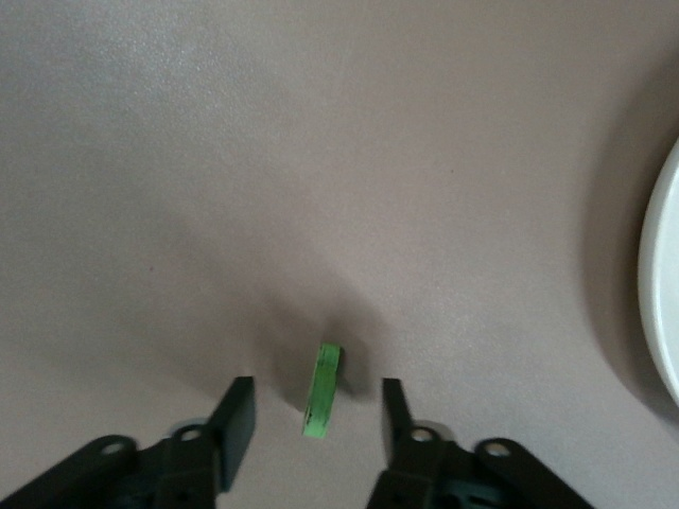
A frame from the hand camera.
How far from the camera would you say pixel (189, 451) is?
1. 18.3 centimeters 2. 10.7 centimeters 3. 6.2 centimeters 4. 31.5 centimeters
2
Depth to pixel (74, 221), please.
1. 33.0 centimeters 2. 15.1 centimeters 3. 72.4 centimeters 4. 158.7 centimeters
2
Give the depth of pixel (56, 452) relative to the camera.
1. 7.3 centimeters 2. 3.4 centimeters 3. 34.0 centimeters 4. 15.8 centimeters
4
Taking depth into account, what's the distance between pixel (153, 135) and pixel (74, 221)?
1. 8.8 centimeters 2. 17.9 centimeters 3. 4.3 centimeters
3
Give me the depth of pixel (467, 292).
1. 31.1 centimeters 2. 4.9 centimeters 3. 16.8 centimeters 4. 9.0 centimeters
3
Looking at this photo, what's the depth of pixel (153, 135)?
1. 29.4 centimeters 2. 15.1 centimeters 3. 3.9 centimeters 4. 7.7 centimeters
2
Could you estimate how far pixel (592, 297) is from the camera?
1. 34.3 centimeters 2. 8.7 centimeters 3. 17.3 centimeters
3
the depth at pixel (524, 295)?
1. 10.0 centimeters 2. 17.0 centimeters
2
